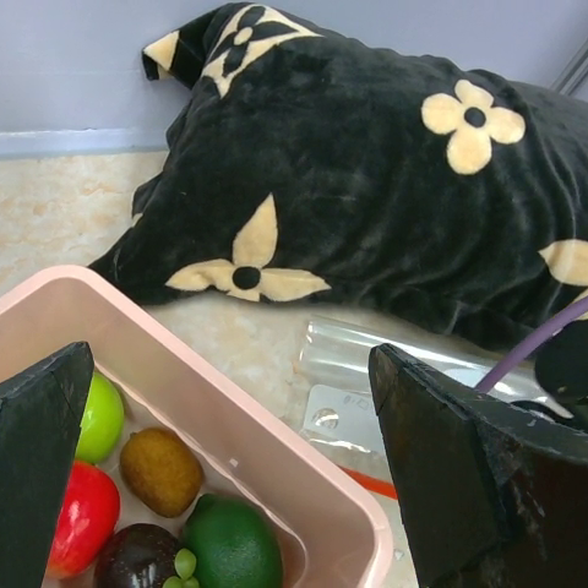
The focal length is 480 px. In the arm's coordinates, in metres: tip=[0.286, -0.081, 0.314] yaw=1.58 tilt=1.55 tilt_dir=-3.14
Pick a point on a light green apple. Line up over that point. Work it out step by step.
Light green apple: pixel (103, 415)
Spot straight below the gripper: (182, 536)
Offset right in the image ~ -0.067 m
Offset up in the image ~ 0.081 m
Image right, in the arm's axes = (cos(yaw), sin(yaw)) = (cos(1.58), sin(1.58)) = (-0.009, 1.000)
Image up, in the arm's axes = (-sin(yaw), cos(yaw)) = (-1.000, -0.009)
Move = offset right * image right + offset up * image up = -0.067 * (-0.009, 1.000) + 0.081 * (-1.000, -0.009) = (-0.080, -0.068) m
Target = tip + move = (0.286, -0.081) + (-0.080, -0.068) = (0.206, -0.149) m
Length of the move = sqrt((-0.080)**2 + (-0.068)**2) = 0.105 m
Lined up already (within 0.02 m)? 0.105 >= 0.02, so no
